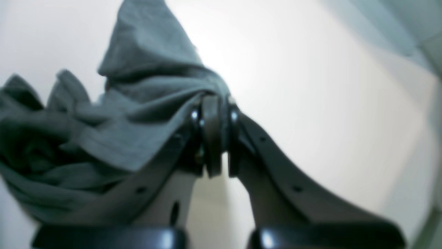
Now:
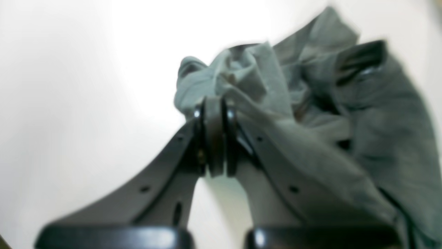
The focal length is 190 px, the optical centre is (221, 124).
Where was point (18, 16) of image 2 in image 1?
[34, 57]
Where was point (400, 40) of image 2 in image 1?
[393, 139]
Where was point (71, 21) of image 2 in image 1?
[86, 72]
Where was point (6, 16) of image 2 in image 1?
[22, 56]
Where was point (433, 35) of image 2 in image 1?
[426, 137]
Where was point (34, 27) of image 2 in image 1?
[49, 72]
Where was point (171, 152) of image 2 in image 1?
on the gripper
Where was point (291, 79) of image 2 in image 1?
hidden
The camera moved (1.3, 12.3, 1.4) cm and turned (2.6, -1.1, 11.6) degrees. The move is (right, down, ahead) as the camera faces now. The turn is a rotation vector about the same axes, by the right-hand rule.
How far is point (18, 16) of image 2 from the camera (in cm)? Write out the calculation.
Same point in image 1: (34, 57)
Lens distortion: too large to triangulate
Depth ≈ 25.6 cm
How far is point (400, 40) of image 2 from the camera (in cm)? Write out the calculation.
Same point in image 1: (393, 139)
Lens distortion: small
Corrected for the turn = (393, 139) rotated by (-2.6, 1.1, -11.6) degrees = (400, 112)
Parallax in y = 112 - 40 = 72 px
Pixels from centre = 112 - 124 = -12 px
Depth = (focal length × move down - pixels from centre × move ahead) / parallax = (190 × 12.3 - (-12) × 1.4) / 72 = (2337 - (-16.8)) / 72 = 2353.8 / 72 = 32.7 cm
